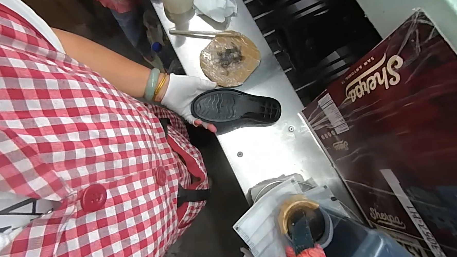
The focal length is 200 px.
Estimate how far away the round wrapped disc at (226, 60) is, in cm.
55.3
